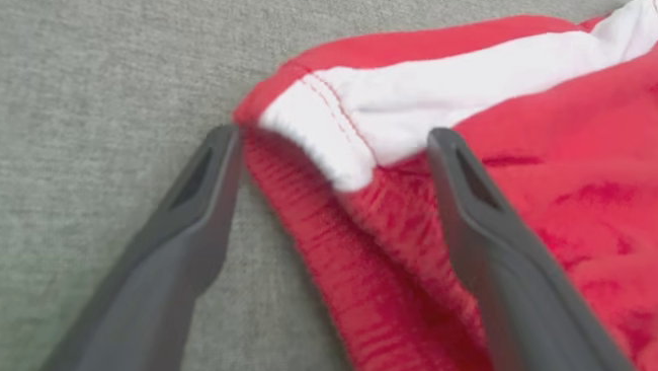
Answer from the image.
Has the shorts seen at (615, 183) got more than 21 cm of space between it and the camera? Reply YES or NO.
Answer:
NO
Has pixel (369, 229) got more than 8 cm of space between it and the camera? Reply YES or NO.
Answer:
YES
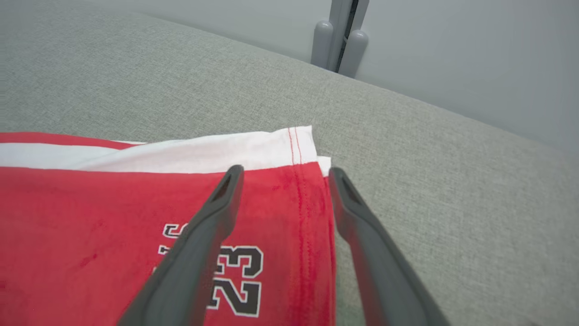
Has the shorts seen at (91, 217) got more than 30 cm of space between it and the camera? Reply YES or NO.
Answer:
NO
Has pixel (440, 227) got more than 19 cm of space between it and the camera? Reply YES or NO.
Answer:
NO
